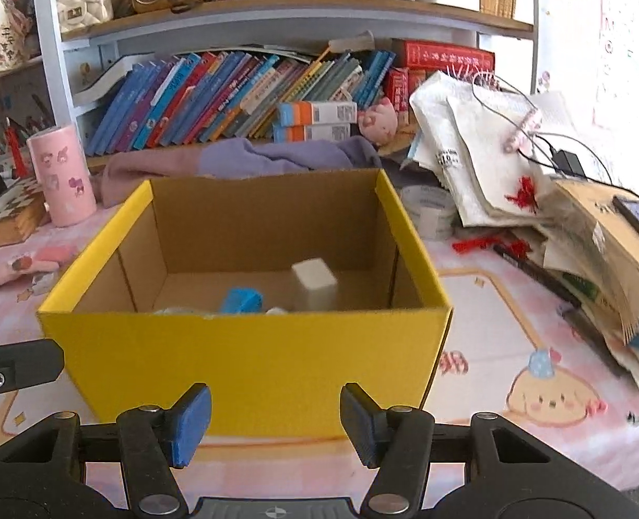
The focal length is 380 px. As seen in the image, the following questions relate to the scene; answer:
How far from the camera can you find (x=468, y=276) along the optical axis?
422 mm

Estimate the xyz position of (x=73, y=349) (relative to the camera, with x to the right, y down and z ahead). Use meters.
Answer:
(-0.147, 0.052, 0.196)

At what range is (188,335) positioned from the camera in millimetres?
190

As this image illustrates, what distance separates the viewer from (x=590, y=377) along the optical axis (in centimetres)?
29.0

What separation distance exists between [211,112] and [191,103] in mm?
44

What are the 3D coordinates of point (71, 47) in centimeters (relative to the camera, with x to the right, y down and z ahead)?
(-45.8, -43.1, 56.3)

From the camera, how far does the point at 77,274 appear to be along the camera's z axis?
225mm

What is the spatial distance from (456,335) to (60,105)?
74.9 centimetres

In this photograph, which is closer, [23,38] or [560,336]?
[560,336]

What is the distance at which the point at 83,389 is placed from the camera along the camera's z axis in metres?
0.219

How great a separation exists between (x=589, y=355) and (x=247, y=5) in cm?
69.5

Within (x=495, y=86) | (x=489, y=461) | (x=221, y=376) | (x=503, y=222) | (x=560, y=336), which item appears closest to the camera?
(x=489, y=461)

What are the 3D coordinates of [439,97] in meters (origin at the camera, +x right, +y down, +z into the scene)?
(0.194, -0.258, 0.563)

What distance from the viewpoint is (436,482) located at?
218 mm

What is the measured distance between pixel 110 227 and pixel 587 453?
1.393 ft

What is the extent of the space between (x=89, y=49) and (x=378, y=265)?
2.717 feet

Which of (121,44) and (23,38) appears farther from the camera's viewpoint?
(121,44)

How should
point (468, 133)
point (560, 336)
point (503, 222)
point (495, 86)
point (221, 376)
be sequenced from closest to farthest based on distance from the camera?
point (221, 376) < point (560, 336) < point (503, 222) < point (468, 133) < point (495, 86)

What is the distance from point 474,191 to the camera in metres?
0.481

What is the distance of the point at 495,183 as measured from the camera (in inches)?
19.09

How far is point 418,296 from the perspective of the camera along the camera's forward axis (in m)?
0.234

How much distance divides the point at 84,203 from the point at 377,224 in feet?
1.515

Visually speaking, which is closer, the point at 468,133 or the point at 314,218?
the point at 314,218
